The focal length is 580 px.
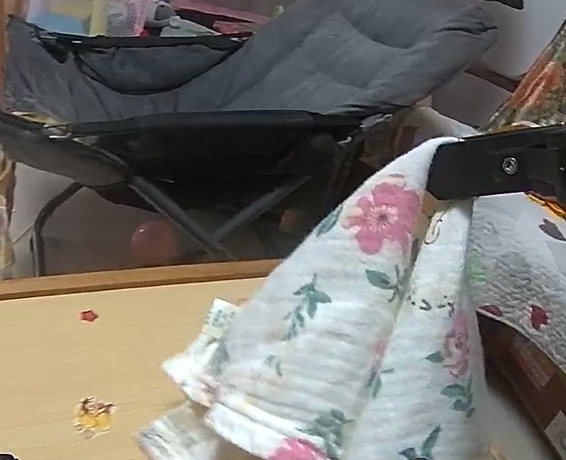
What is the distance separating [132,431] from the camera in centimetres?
35.2

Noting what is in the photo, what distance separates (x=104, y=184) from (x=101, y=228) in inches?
23.78

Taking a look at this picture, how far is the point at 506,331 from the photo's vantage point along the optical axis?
127.4cm

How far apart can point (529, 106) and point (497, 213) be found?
614mm

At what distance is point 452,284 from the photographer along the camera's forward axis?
17.6 centimetres

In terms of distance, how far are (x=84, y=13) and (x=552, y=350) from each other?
1324 millimetres

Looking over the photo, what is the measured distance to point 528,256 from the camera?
987 mm

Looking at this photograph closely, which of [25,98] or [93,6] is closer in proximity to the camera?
[25,98]

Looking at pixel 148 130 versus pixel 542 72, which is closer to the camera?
pixel 148 130

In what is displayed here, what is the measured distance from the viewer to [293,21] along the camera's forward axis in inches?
47.13

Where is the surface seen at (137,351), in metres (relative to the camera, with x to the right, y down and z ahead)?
(-0.108, 0.090, 0.415)

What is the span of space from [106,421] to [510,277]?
0.859 meters

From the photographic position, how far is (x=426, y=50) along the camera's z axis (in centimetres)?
90.1

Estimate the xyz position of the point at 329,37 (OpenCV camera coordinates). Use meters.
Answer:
(0.100, -0.396, 1.140)

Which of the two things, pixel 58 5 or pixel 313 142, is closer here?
pixel 313 142

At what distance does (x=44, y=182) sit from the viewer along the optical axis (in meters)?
1.407

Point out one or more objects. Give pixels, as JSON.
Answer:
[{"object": "floral garment", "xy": [347, 346]}]

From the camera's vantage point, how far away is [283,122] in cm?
82.5
